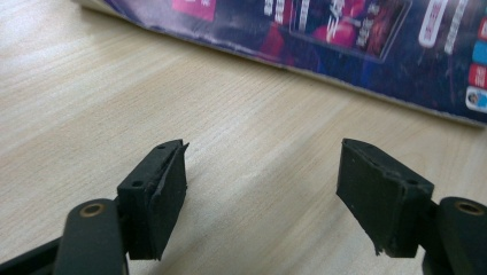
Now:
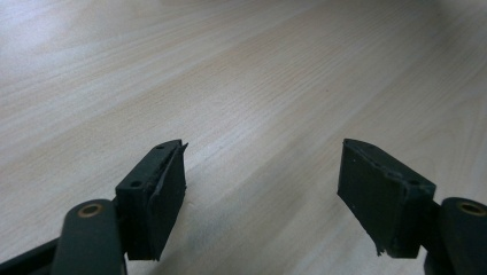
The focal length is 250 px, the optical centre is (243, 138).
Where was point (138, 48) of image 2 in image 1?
[113, 47]
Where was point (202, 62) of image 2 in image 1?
[180, 59]
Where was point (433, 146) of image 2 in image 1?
[424, 140]
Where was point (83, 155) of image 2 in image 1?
[52, 160]
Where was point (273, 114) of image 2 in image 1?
[253, 111]
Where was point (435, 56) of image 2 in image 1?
hidden
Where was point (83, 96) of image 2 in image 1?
[54, 99]
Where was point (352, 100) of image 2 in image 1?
[337, 94]
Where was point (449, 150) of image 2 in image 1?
[441, 145]
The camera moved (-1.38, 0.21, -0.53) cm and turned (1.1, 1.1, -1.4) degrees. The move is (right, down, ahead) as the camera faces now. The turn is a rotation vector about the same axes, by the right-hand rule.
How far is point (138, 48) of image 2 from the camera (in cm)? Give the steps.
Same point in image 1: (113, 47)
Lens distortion: small
With the camera's turn undone = (113, 47) rotated by (-1.1, -1.1, 1.4) degrees = (110, 48)
Disparity in x = 110 - 138 = -28 px
Pixels from centre = 110 - 243 = -133 px
Depth = (focal length * move right - pixels from centre * move ahead) / disparity = (250 * (-1.38) - (-133) * (-0.53)) / (-28) = (-345 - 70.49) / (-28) = -415.49 / (-28) = 14.8 cm
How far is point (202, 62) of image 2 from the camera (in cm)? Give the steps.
Same point in image 1: (180, 59)
Lens distortion: small
With the camera's turn undone = (180, 59) rotated by (-1.1, -1.1, 1.4) degrees = (177, 62)
Disparity in x = 177 - 202 = -25 px
Pixels from centre = 177 - 243 = -66 px
Depth = (focal length * move right - pixels from centre * move ahead) / disparity = (250 * (-1.38) - (-66) * (-0.53)) / (-25) = (-345 - 34.98) / (-25) = -379.98 / (-25) = 15.2 cm
